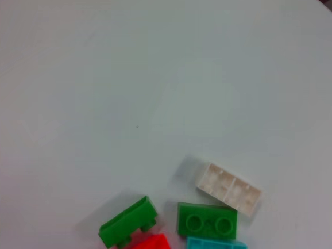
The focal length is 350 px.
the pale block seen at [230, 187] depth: 7.4 inches.
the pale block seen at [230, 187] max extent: 1.2 inches.
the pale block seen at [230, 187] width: 0.6 inches.
